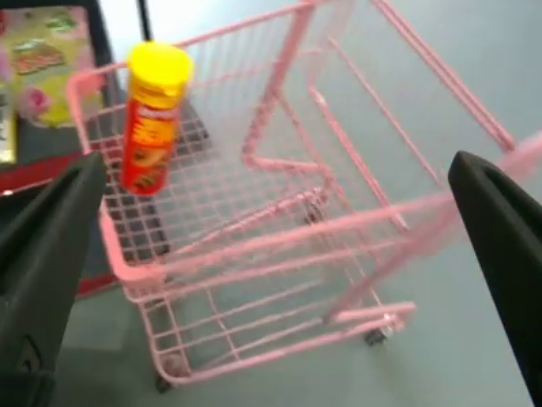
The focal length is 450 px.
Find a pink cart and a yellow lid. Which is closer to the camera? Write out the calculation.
Pink cart: pixel (252, 223), depth ≈ 118.1 cm
Yellow lid: pixel (158, 61), depth ≈ 48.1 cm
Compare the depths: 48.1 < 118.1
Answer: yellow lid
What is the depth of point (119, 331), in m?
1.126
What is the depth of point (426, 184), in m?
1.451
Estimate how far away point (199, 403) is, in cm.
103.6
